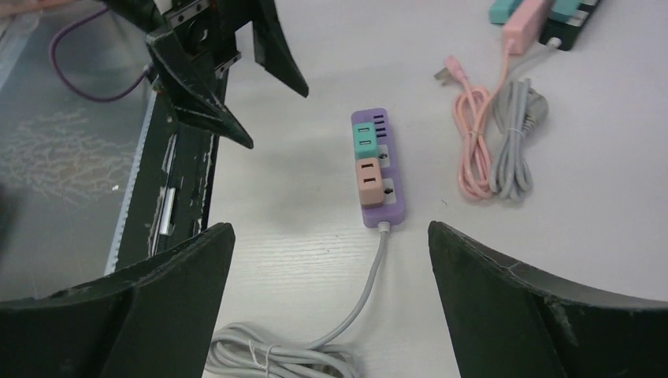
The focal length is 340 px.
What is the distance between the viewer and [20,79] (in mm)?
664

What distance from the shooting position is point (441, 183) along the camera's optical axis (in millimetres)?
426

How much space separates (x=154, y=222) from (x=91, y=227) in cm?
9.7

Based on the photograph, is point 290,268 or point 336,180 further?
point 336,180

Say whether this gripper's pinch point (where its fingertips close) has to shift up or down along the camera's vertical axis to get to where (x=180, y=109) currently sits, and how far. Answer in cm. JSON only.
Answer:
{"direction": "up", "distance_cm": 9.3}

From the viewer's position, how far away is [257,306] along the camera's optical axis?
391 mm

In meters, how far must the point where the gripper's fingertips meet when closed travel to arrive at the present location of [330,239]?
0.27

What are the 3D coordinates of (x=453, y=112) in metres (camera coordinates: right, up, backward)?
(0.167, 0.107, -0.467)

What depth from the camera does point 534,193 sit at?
15.83 inches

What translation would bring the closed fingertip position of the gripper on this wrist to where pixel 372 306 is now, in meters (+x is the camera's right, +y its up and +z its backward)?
(0.046, -0.110, -0.222)

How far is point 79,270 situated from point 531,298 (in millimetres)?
536

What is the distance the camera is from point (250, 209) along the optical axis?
1.485 feet

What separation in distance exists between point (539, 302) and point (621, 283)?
0.38 meters

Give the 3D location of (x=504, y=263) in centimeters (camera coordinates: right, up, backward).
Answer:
(4.9, -2.1, -9.6)

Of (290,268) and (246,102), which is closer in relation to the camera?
(290,268)

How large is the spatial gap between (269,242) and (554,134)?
390 mm

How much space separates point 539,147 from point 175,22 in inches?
16.85

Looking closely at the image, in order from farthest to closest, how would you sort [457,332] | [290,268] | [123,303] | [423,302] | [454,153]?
[454,153] → [290,268] → [423,302] → [457,332] → [123,303]

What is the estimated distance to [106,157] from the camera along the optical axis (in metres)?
0.53

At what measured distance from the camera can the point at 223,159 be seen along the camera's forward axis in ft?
1.64

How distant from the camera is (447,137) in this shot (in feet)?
1.50

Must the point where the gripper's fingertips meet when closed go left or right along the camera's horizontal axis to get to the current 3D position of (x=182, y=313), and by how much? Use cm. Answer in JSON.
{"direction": "left", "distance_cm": 4.3}

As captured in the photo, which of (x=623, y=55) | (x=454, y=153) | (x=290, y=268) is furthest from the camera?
(x=623, y=55)

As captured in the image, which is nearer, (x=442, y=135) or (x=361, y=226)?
(x=361, y=226)

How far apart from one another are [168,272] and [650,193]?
497 mm

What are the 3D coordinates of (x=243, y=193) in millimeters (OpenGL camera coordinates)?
(-122, -4, -466)

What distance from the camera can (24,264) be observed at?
0.46 m
